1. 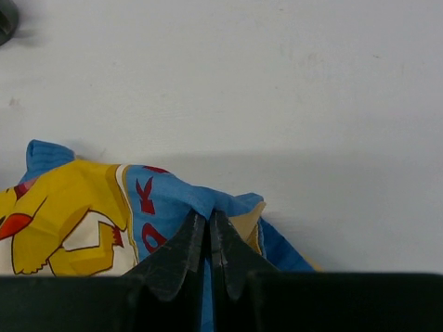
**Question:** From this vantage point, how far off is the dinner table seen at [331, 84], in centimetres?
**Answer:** 38.7 centimetres

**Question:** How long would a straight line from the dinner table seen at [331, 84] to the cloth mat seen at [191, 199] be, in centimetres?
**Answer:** 29.3 centimetres

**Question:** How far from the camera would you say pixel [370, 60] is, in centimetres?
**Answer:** 38.8 centimetres

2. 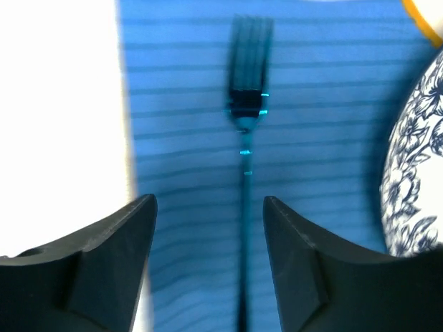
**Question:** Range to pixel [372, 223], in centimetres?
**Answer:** 18.8 centimetres

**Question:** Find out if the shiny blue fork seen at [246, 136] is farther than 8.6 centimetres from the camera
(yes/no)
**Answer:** yes

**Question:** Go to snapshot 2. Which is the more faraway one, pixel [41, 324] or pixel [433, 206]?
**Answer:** pixel [433, 206]

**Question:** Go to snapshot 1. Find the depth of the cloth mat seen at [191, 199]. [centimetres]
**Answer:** 14.3 centimetres

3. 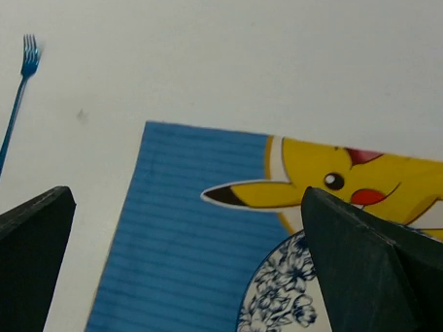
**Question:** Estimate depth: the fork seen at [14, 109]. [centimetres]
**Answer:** 47.4 centimetres

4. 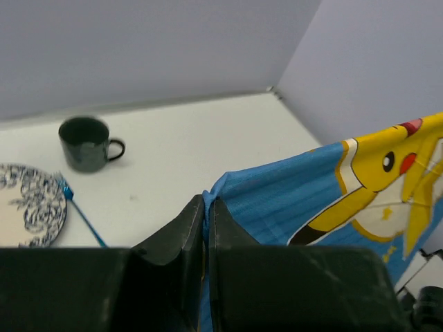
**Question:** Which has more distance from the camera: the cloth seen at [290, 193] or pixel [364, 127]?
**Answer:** pixel [364, 127]

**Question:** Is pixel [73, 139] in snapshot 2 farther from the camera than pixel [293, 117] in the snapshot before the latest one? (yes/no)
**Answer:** no

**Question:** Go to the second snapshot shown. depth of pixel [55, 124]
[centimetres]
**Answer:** 15.4 centimetres

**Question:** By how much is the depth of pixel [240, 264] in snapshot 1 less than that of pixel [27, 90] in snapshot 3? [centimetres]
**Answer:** 39.5 centimetres

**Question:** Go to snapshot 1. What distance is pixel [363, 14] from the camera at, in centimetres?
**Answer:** 40.7 centimetres

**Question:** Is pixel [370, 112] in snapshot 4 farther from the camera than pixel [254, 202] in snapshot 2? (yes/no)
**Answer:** yes

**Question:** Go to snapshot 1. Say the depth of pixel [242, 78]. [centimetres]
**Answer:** 40.7 centimetres

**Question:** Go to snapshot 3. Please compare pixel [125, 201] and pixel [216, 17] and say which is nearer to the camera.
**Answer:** pixel [125, 201]

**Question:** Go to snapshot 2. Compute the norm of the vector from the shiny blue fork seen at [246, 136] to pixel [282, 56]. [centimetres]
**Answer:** 4.9 centimetres

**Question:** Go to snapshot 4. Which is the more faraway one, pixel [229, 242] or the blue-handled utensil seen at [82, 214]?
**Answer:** the blue-handled utensil seen at [82, 214]

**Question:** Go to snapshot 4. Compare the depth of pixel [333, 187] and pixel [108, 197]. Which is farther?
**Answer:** pixel [108, 197]

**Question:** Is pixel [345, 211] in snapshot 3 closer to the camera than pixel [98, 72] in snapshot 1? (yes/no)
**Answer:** yes

